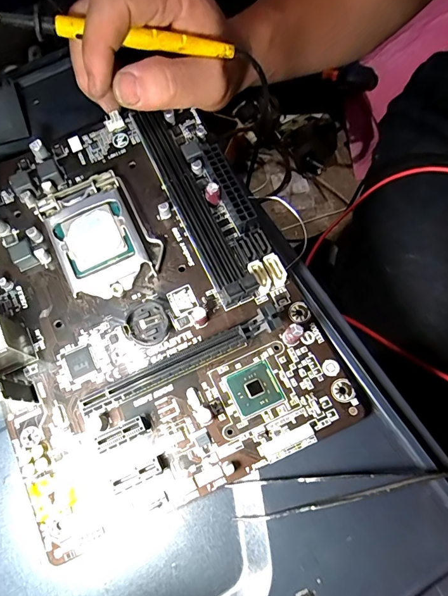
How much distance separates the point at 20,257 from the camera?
0.208 meters

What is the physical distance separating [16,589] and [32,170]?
0.750 feet

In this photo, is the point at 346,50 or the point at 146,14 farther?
the point at 346,50

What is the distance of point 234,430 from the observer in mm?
186

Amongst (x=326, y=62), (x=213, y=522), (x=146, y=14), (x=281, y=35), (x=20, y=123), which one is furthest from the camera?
(x=326, y=62)

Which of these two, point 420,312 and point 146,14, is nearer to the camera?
point 146,14

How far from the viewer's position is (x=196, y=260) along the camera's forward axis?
0.716 feet

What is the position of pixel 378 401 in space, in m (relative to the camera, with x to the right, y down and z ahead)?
(0.077, 0.053, 0.195)

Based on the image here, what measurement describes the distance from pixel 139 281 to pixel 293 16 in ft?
0.752

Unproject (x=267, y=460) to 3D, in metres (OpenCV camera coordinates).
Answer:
(0.021, 0.080, 0.180)

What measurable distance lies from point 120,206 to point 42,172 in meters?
0.053

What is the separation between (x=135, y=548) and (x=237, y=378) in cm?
9.5

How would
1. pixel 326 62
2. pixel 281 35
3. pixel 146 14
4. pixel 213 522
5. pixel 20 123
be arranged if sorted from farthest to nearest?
pixel 326 62 > pixel 281 35 > pixel 20 123 > pixel 146 14 > pixel 213 522

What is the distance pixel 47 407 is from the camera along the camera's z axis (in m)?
0.188

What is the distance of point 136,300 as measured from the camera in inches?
8.30

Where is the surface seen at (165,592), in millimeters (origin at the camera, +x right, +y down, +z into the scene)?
(-27, 138, 164)

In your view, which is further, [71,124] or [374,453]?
[71,124]

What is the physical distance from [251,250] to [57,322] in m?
0.114

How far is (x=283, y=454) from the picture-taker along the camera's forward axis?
7.16 inches

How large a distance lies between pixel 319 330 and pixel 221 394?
0.201 feet

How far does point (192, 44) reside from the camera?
0.748 feet

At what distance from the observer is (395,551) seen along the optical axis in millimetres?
171

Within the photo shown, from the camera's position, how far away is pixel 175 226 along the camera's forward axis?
8.90 inches
